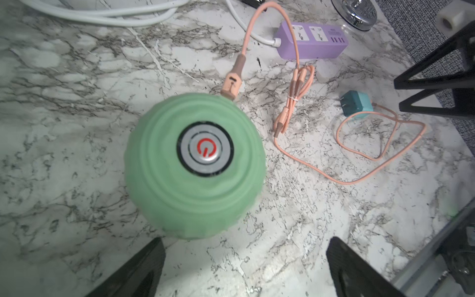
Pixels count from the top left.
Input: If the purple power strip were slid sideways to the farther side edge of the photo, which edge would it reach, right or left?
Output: Left.
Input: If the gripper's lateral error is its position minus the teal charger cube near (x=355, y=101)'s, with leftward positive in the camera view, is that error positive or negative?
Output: Positive.
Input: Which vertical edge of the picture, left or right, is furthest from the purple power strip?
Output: Left.
